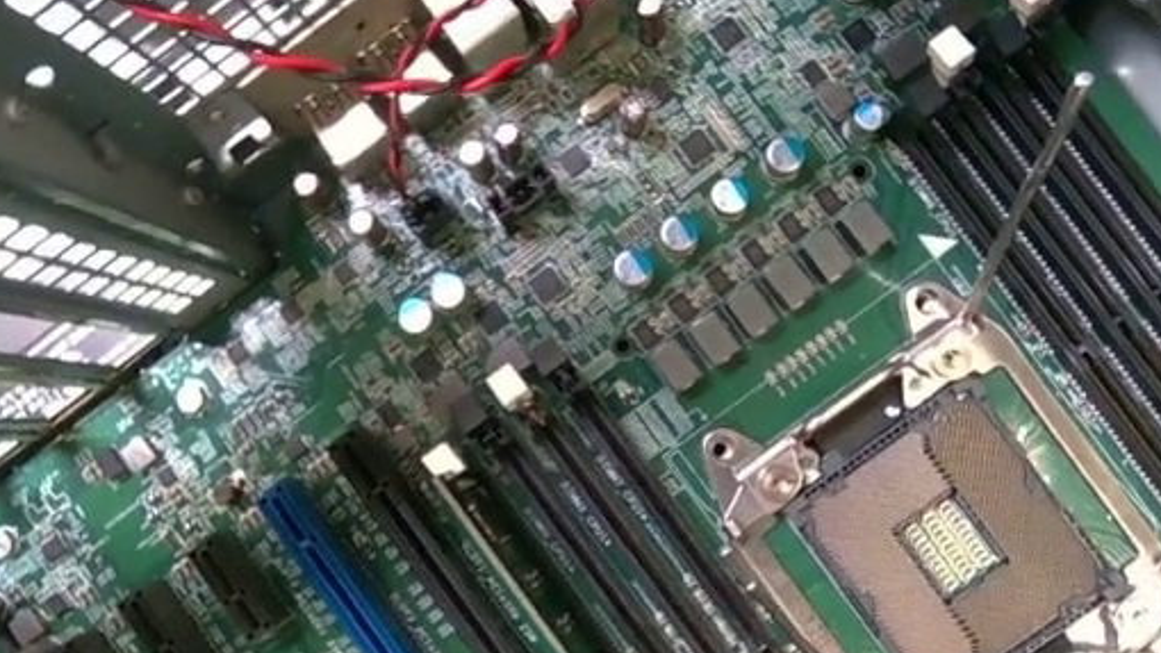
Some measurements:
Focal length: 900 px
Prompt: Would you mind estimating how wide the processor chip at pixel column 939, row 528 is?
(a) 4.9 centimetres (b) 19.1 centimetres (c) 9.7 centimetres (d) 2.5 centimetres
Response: a

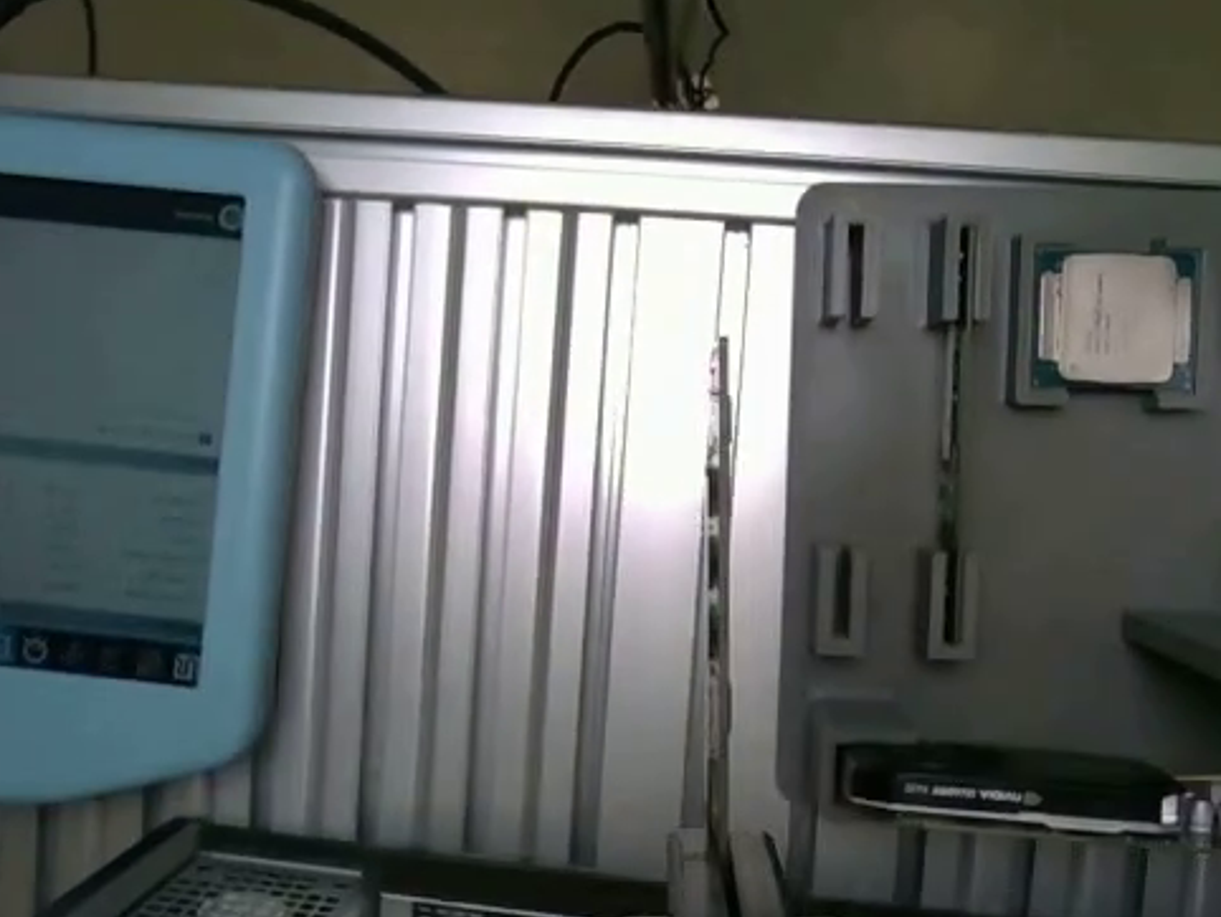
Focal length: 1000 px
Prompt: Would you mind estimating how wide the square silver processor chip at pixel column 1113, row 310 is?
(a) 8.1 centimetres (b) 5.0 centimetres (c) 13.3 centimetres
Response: b

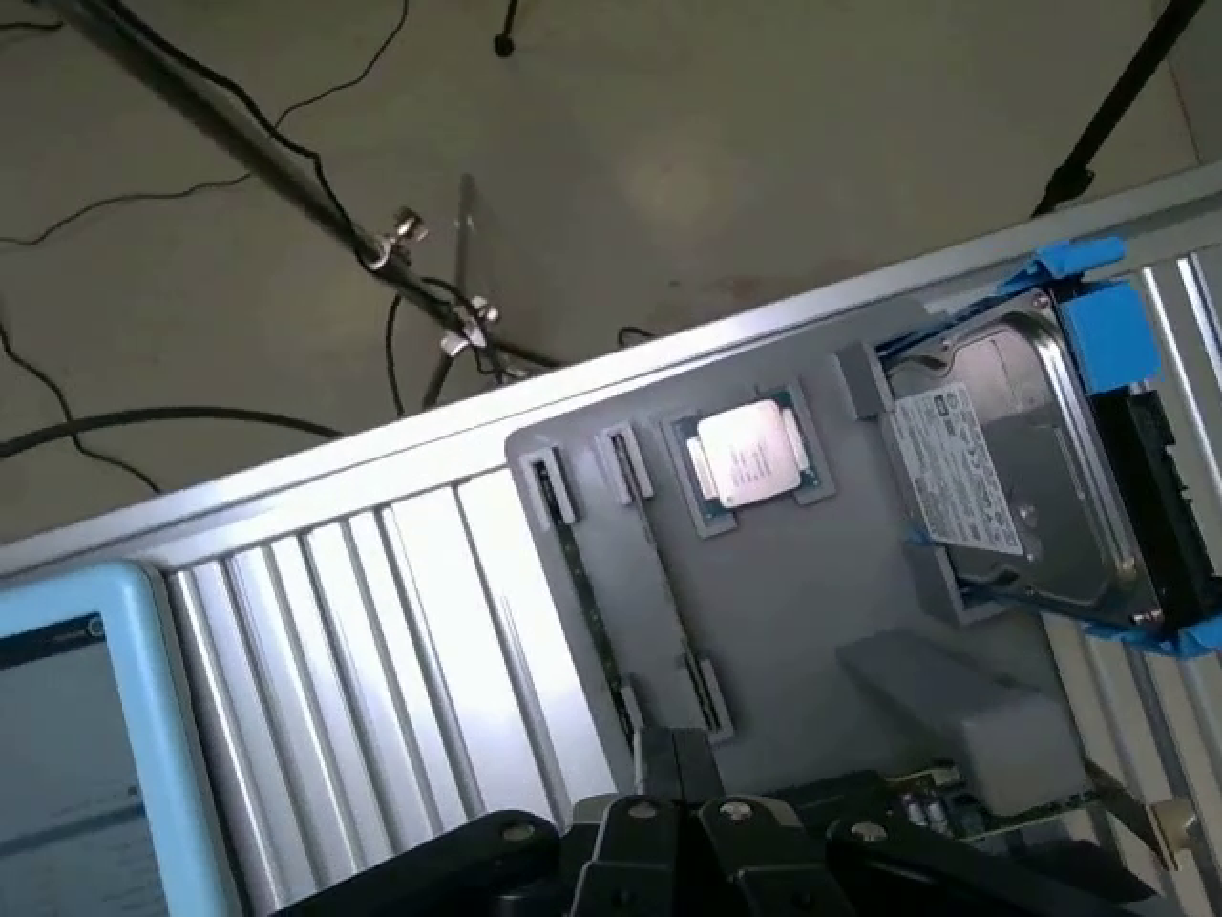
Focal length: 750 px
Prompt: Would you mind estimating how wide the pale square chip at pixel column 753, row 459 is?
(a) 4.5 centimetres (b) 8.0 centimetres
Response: a

